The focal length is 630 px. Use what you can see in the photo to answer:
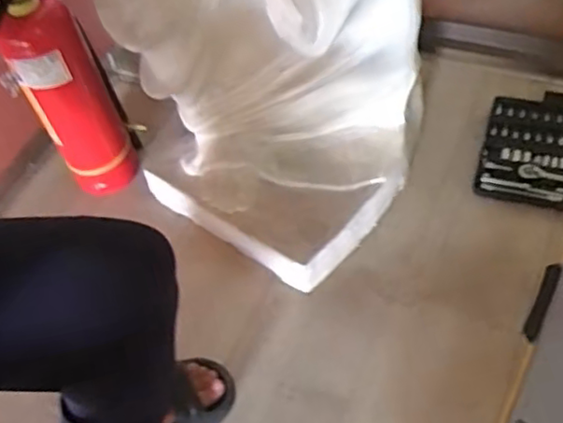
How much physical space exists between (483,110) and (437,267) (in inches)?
14.31

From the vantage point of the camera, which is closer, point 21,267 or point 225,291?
point 21,267

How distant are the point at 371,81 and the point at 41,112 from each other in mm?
559

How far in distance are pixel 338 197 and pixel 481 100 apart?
38.7 cm

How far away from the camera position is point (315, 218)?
1050mm

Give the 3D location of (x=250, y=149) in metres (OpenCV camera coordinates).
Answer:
(-0.053, -0.106, 1.085)

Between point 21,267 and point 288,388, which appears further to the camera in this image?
point 288,388

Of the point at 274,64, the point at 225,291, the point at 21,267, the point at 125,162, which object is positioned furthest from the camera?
the point at 125,162

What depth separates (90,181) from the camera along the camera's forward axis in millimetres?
1195

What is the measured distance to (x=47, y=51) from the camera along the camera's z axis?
97.6 centimetres

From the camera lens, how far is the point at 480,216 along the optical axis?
1.069 meters

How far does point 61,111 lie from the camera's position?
1.087 meters

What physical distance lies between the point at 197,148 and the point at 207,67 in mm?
242

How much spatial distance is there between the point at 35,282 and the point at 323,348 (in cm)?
53.9

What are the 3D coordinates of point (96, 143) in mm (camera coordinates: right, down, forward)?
(-337, -124, 1149)

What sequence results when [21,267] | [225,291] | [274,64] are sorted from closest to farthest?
1. [21,267]
2. [274,64]
3. [225,291]

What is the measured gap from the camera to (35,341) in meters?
0.552

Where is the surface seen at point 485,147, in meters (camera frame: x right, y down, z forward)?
(0.373, -0.118, 1.157)

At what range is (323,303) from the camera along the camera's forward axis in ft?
3.401

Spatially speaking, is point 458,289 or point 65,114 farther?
point 65,114

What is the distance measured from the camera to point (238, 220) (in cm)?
105.0

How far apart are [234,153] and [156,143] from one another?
27.0 centimetres

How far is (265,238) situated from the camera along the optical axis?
103.0 centimetres
